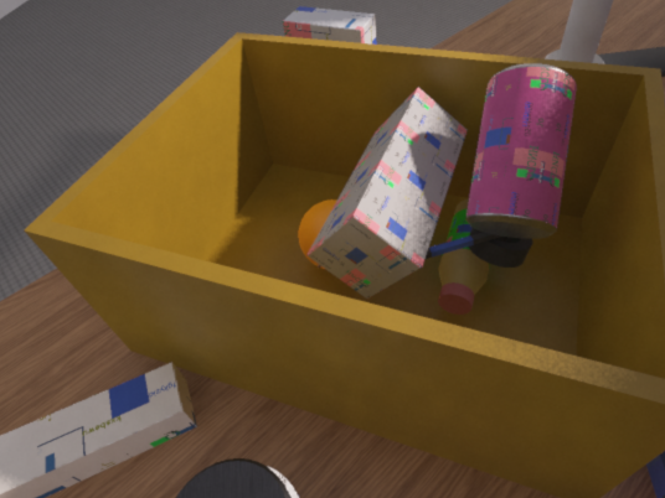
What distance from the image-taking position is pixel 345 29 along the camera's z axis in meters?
0.46

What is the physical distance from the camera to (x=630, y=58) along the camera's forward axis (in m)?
0.68

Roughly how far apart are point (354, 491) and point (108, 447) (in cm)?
18.8

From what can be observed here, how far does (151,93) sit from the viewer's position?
2.50 metres

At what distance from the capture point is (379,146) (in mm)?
401

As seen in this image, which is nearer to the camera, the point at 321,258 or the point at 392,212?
the point at 392,212

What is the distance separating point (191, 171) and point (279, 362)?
0.729ft

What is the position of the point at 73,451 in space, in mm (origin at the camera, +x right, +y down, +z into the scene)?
(-193, 151, 352)

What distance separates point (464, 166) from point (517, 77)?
166mm

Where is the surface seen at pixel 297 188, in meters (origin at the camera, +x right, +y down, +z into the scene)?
(-0.043, -0.075, 0.568)

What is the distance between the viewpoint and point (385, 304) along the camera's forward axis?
0.45m

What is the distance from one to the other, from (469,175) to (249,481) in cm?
38.2

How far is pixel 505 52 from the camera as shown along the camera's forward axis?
2.426 ft

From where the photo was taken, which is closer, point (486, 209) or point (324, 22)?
point (486, 209)

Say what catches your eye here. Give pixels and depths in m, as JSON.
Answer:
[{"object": "can", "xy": [522, 151], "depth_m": 0.324}, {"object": "box", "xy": [392, 198], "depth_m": 0.342}]

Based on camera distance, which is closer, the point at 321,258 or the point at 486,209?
the point at 486,209

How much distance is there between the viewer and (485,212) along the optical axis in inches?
13.05

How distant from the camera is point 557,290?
1.428 feet
